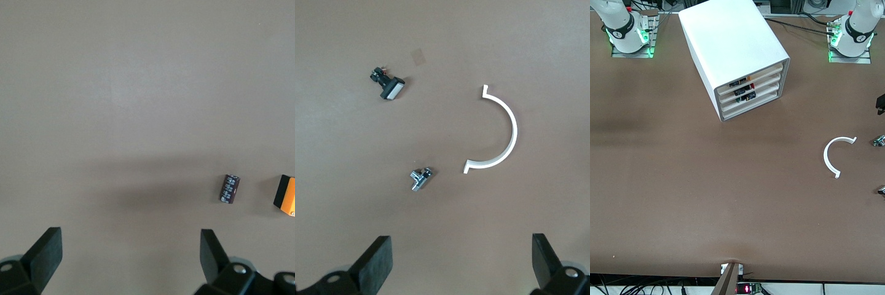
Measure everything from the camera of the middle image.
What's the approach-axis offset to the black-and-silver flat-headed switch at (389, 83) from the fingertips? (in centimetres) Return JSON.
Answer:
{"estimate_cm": 32.5}
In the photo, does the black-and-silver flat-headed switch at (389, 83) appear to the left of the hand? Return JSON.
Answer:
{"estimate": true}
